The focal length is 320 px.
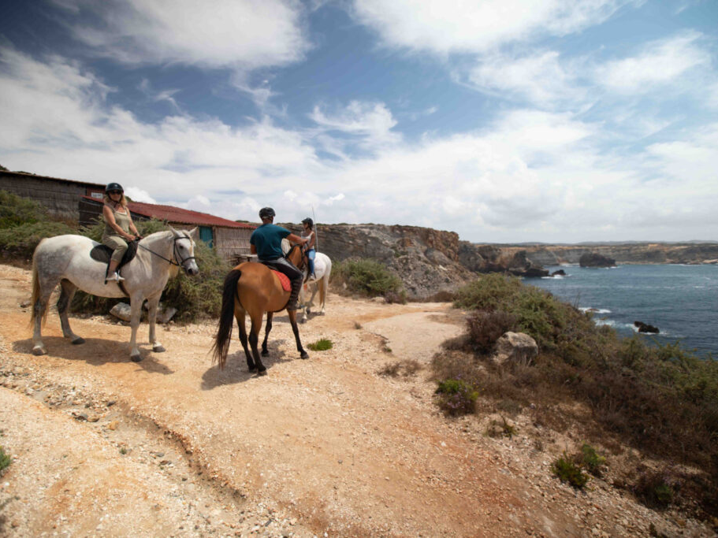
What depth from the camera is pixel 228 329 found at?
15.8 ft

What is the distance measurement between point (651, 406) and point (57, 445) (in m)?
8.46

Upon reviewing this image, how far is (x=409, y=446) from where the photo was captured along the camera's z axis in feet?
14.3

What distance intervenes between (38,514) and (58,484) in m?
0.28

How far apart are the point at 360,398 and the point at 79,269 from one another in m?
4.89

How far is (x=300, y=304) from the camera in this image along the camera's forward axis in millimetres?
10649

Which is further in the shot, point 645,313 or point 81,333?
point 645,313

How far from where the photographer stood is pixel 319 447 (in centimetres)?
383

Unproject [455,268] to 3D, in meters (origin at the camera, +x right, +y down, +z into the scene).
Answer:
(7.22, -0.02, 24.35)

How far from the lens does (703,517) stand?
12.8ft

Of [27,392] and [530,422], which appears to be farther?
[530,422]

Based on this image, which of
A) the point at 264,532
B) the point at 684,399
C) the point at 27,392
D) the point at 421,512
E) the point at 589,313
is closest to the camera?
the point at 264,532

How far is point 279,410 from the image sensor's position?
14.1 feet

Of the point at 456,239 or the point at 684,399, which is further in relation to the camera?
the point at 456,239

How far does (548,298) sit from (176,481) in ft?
32.0

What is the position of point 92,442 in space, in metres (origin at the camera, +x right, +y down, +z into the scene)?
(-2.69, 1.76, 3.27)

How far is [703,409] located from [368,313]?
8064mm

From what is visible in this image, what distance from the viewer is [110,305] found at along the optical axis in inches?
296

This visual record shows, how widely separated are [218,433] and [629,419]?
21.1 ft

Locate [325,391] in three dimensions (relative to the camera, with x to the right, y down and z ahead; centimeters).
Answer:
(-54, 200, 525)

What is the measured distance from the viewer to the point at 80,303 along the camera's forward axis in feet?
24.4

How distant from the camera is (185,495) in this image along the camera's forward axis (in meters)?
2.95

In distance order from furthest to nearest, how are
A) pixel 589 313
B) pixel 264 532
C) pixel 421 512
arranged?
1. pixel 589 313
2. pixel 421 512
3. pixel 264 532
